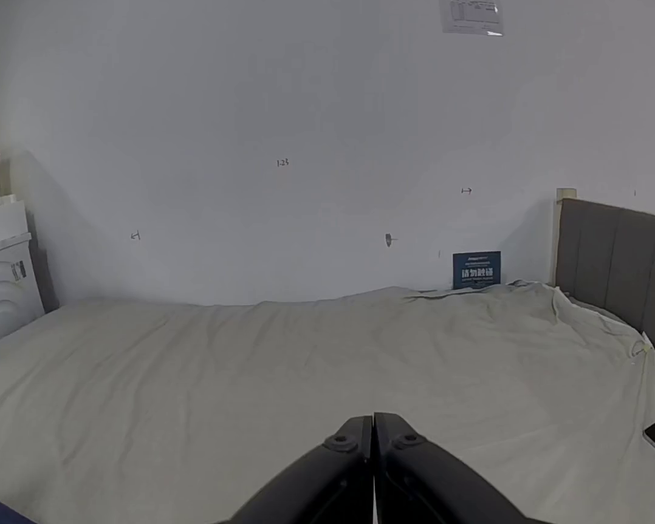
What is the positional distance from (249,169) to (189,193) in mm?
251

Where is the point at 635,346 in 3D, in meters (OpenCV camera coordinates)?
(0.647, 0.182, 0.518)

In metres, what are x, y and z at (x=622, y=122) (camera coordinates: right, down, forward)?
(1.112, -0.558, 0.924)

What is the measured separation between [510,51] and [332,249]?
3.121 ft

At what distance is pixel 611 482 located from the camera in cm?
28.6

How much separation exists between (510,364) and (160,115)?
4.478 feet

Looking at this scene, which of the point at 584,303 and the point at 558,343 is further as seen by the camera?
the point at 584,303

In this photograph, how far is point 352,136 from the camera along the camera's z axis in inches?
42.85

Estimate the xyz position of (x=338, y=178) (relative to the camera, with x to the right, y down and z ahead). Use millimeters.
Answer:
(33, -278, 1127)

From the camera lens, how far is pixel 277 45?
1036 millimetres

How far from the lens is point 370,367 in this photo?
696 millimetres

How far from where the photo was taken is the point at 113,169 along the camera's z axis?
1214mm

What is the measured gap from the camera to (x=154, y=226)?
1245mm

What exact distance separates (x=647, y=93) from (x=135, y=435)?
6.373ft

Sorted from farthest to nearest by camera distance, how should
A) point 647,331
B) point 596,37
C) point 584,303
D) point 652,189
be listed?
point 652,189 > point 596,37 > point 584,303 > point 647,331

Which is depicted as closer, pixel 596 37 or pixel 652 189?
pixel 596 37

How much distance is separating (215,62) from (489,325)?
122.7 centimetres

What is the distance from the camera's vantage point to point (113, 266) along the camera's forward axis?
4.311ft

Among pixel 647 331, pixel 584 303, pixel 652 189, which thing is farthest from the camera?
pixel 652 189

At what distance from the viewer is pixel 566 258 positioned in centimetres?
91.6

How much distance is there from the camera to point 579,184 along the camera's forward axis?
1.017m

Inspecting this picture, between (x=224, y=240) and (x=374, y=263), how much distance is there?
1.784ft

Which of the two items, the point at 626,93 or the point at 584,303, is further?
the point at 626,93
